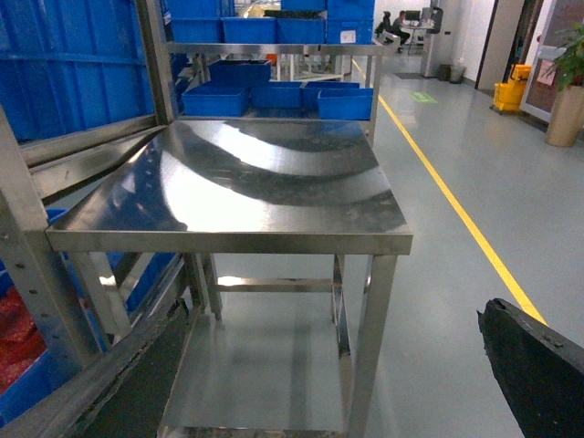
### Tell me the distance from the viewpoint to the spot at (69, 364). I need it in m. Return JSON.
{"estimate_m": 0.638}

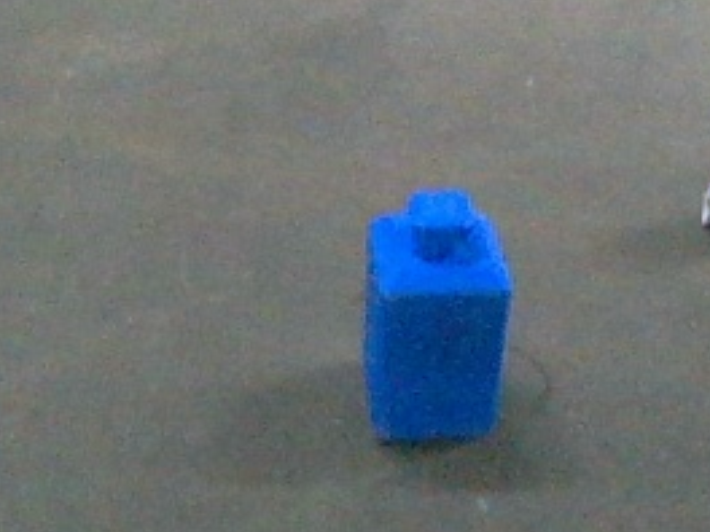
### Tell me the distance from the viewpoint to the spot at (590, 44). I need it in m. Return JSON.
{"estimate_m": 0.727}

